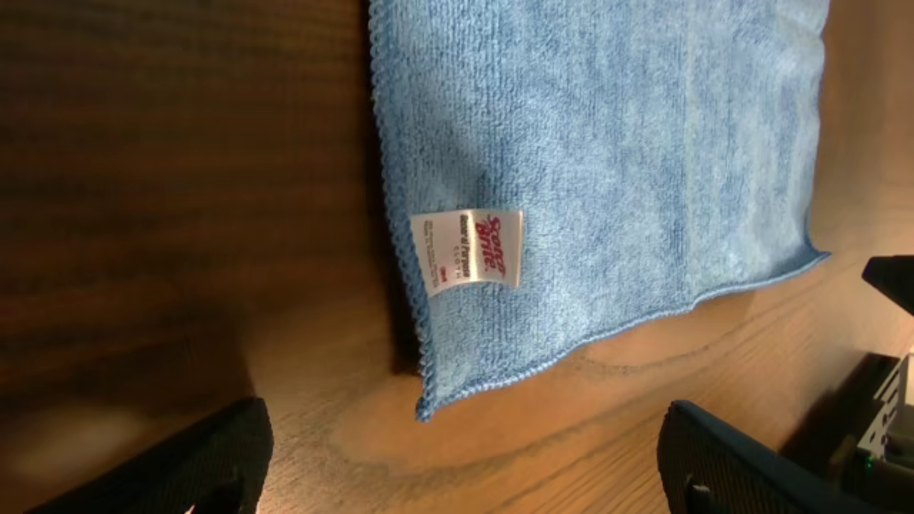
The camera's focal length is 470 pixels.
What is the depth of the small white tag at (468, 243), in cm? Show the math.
Real size ≈ 2.0 cm
Opposite edges: (465, 211), (473, 282)
Apparent size = √((473 − 465)² + (282 − 211)²) = 71 px
Distance from the camera = focal length × real size / apparent size = 470 × 2.0 / 71 = 13.2 cm
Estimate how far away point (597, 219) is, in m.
0.16
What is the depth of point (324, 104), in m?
0.10
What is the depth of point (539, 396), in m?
0.16
